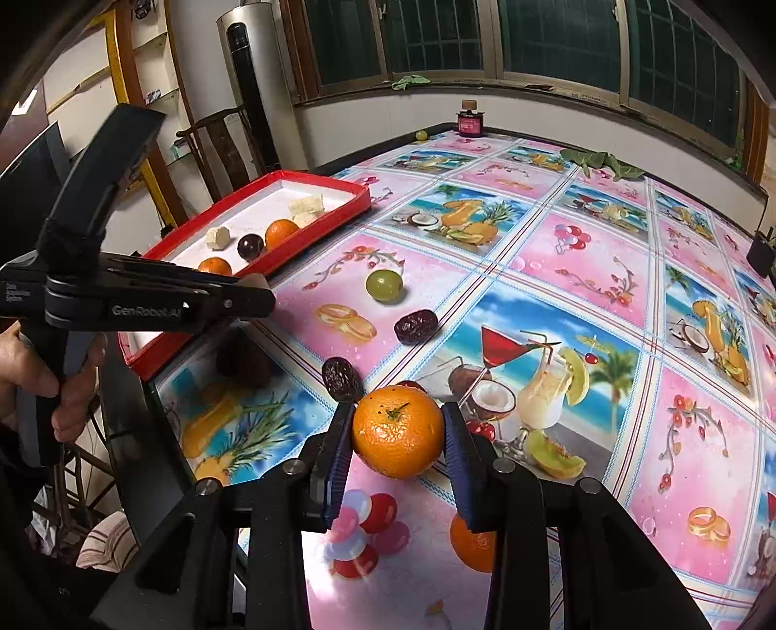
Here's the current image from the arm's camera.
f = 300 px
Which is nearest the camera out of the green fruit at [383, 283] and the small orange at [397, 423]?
The small orange is closer to the camera.
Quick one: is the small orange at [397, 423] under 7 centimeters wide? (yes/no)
Yes.
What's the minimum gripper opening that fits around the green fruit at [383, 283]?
Around 2.7 centimeters across.
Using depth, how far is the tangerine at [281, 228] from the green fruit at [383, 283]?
Around 12.4 centimeters, point to point.
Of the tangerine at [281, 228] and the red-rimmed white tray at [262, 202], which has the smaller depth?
The tangerine sits closer.
